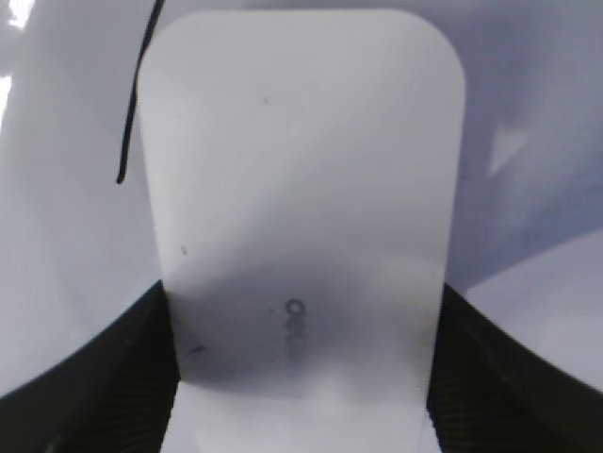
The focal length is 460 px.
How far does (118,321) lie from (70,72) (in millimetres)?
70

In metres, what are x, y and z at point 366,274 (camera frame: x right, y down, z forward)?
(0.013, 0.014, 0.099)

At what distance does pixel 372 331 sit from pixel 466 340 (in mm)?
23

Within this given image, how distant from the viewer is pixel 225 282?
10.1 centimetres

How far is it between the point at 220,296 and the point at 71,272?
0.079 m

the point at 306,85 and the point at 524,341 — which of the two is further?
the point at 524,341

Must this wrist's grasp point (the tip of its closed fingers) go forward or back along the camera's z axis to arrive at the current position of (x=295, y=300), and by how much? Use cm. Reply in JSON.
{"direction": "back", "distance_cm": 1.9}

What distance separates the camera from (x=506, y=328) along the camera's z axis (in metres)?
0.143

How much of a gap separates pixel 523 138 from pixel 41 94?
0.420ft

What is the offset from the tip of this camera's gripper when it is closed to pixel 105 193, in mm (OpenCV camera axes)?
(-58, -30, 18)

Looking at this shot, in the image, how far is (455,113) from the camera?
86 millimetres

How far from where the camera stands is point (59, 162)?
13.7cm

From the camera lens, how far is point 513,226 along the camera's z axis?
0.417 ft

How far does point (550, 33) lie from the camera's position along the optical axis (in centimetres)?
10.5

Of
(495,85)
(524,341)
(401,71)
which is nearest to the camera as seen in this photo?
(401,71)

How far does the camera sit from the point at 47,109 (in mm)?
130

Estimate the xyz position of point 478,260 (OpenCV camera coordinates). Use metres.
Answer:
(0.050, 0.015, 0.133)

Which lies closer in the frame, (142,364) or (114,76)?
(142,364)

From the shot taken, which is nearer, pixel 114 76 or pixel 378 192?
pixel 378 192

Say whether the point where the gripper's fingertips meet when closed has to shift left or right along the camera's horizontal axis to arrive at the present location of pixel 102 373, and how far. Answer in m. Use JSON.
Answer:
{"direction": "left", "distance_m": 0.032}

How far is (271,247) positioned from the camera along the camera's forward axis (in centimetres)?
9.7

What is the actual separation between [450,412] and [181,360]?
0.201ft

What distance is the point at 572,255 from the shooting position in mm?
129

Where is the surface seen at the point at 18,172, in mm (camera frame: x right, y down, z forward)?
(-86, -11, 140)

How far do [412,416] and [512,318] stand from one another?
0.160ft

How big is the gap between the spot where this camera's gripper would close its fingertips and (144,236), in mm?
56

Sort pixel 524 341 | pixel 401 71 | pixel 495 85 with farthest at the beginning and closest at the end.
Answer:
pixel 524 341, pixel 495 85, pixel 401 71
